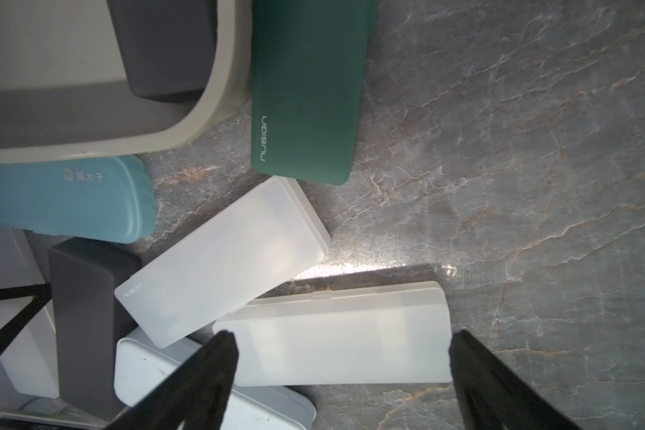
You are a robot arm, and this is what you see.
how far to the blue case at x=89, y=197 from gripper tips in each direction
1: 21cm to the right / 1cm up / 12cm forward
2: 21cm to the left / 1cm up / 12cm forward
2

